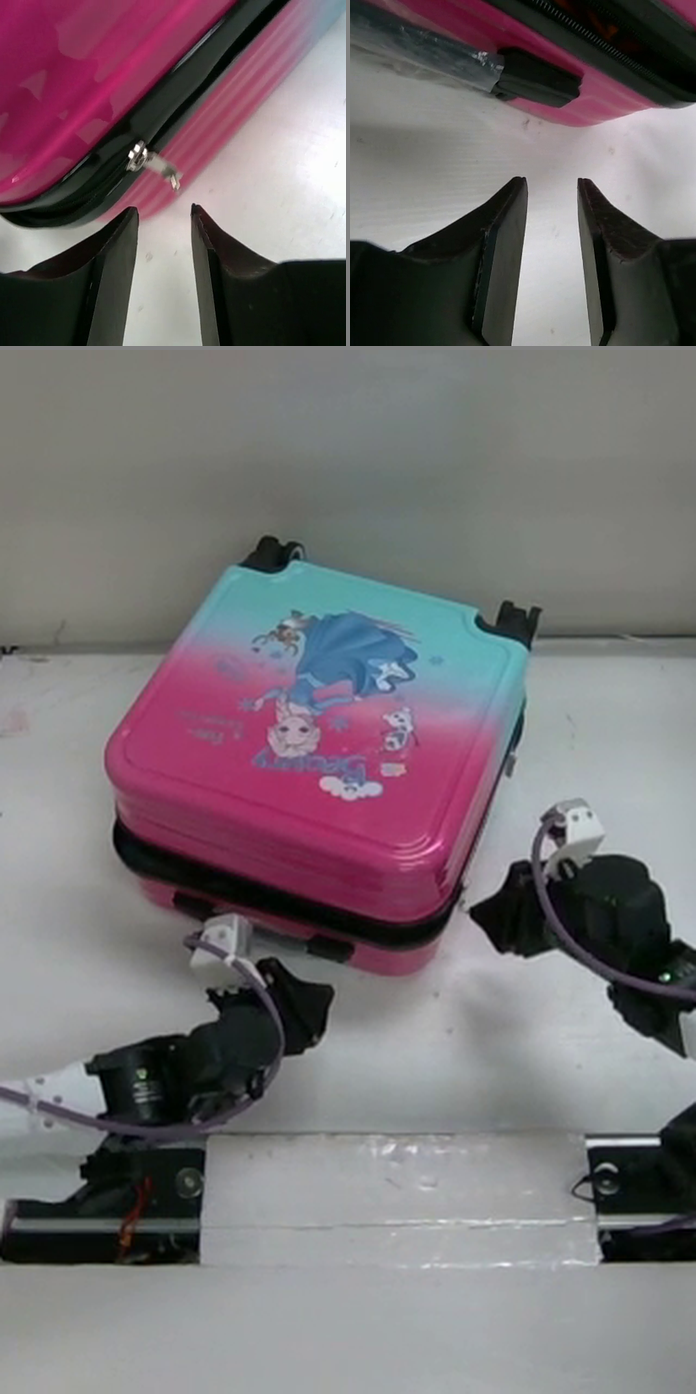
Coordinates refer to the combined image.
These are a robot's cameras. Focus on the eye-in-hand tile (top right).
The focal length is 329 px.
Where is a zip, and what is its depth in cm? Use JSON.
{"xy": [546, 4], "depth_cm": 12.4}
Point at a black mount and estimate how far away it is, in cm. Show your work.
Pixel: (537, 76)
Endpoints: (502, 72), (579, 85)
Apparent size = √((579 - 502)² + (85 - 72)²) = 78 px
True size ≈ 3.9 cm
Distance = focal length · true size / apparent size = 329 · 3.9 / 78 = 16.4 cm
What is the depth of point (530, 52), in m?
0.155
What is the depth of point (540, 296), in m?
0.233
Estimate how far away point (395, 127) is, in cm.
19.8
